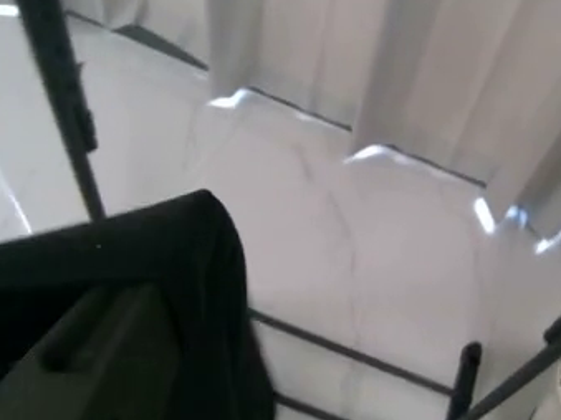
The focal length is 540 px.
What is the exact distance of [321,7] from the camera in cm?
124.5

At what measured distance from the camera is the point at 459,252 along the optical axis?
1.30 m

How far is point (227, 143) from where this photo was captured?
142.8 cm

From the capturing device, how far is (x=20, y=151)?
135.1cm

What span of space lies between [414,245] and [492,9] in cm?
56.8

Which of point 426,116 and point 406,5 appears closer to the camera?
point 406,5

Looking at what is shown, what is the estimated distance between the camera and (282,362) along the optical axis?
110.0 centimetres

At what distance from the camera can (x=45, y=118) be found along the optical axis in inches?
55.61

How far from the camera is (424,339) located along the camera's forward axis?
1.15 m

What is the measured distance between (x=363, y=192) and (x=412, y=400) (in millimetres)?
541

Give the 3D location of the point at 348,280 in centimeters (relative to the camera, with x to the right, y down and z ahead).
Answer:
(15.9, 16.2, 122.5)

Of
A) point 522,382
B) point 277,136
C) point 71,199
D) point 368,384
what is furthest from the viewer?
point 277,136

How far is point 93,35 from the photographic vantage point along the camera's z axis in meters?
1.60

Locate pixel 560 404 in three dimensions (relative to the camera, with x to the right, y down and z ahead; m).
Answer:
(0.368, 0.258, 0.650)

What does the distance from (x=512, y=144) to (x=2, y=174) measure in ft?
3.90

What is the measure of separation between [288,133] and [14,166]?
25.30 inches

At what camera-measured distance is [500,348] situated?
1.15 m

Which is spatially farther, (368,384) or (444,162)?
(444,162)

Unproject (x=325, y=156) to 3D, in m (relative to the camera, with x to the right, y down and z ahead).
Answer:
(0.124, -0.143, 1.438)

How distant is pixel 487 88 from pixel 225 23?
65.0 cm

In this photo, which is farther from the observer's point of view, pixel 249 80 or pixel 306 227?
pixel 249 80

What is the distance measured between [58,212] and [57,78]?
0.64m

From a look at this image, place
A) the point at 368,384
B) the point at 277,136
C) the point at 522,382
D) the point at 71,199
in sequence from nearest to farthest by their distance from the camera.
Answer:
the point at 522,382 < the point at 368,384 < the point at 71,199 < the point at 277,136
